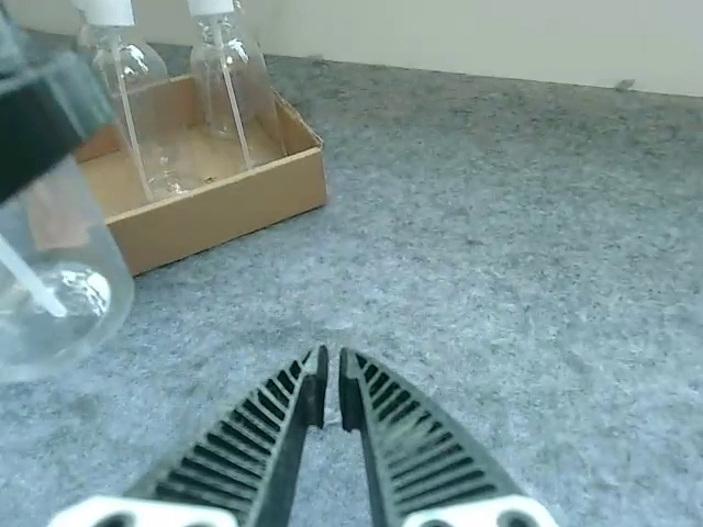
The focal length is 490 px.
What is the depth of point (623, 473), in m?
0.186
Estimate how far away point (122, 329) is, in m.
0.252
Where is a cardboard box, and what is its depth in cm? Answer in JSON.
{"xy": [159, 233], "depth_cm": 26.6}
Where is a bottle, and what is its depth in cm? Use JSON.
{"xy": [227, 66], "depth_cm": 27.1}
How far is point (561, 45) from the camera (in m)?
0.384
